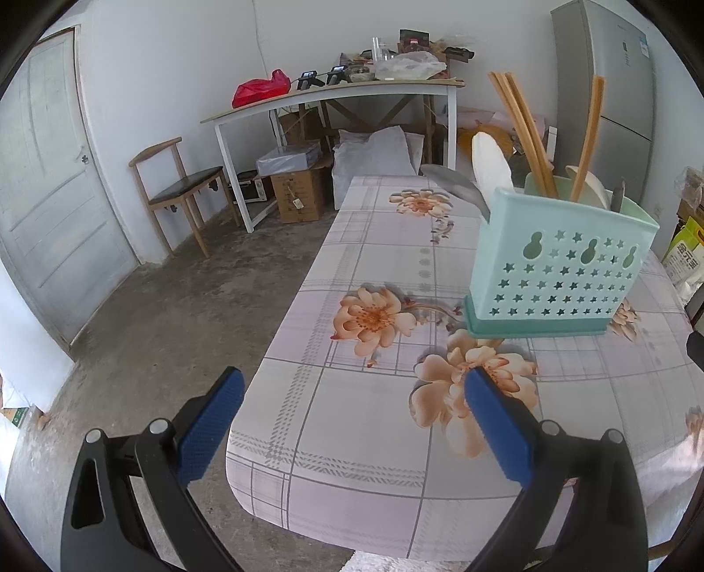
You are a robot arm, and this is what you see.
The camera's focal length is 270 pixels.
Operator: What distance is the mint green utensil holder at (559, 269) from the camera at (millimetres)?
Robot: 173 mm
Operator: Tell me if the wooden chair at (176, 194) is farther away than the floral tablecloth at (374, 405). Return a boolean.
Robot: true
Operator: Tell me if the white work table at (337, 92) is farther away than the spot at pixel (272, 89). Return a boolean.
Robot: false
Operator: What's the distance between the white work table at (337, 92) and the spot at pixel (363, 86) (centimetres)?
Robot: 10.6 cm
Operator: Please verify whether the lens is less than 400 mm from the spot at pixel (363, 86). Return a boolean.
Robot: false
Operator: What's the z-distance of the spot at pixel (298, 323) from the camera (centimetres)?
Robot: 28.1 cm
